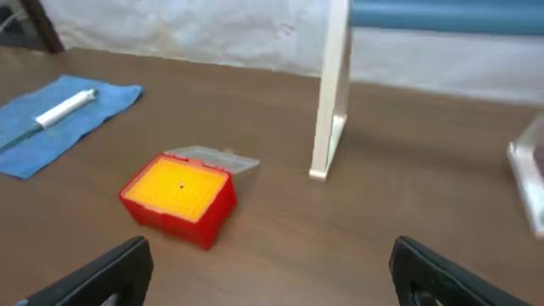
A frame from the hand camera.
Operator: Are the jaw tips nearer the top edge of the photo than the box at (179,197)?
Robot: no
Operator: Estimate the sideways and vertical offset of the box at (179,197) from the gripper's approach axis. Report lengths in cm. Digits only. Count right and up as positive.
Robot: (-11.6, -13.3)
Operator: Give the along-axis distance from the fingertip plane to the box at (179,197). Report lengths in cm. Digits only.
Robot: 20.6
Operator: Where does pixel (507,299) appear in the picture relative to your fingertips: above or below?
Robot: below
